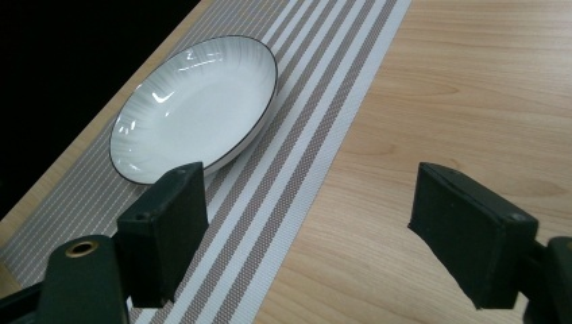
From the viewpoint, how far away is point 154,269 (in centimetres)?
6.8

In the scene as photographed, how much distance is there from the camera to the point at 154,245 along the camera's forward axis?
6.6 cm

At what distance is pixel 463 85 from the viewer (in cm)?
21.7

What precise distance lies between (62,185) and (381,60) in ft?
1.196

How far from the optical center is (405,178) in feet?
0.640

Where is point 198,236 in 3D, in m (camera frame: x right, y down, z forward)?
(-0.027, 0.023, 0.091)

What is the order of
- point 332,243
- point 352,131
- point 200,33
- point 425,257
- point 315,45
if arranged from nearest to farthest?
point 425,257 < point 332,243 < point 352,131 < point 315,45 < point 200,33

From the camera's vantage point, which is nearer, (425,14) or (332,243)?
(332,243)

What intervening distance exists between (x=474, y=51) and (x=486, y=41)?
14 millimetres

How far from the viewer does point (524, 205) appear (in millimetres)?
163

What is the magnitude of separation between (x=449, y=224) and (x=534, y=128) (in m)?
0.158

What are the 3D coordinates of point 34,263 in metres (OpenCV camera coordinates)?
(-0.240, 0.098, 0.278)

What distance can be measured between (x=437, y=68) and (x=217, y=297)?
0.239m

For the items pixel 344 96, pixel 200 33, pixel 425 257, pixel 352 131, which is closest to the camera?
pixel 425 257

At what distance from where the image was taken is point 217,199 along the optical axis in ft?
0.791

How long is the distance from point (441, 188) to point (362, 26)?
10.14 inches

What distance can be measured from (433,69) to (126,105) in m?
0.299

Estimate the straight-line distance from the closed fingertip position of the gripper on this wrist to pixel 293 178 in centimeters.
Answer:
11.4

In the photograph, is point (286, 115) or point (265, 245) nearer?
point (265, 245)

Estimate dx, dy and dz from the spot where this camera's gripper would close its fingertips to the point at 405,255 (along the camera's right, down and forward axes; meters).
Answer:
(0.061, 0.048, 0.058)

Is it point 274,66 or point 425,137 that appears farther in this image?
point 274,66

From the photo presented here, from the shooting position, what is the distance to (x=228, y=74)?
1.052ft

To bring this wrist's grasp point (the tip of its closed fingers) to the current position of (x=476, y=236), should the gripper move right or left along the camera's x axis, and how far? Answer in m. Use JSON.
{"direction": "right", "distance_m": 0.036}

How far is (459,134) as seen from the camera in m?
0.198

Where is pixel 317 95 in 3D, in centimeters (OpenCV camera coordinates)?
(2.9, -6.0, 26.3)

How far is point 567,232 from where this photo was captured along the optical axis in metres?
0.150

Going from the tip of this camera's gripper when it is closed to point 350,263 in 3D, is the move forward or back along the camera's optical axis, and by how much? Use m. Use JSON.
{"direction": "forward", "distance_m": 0.067}
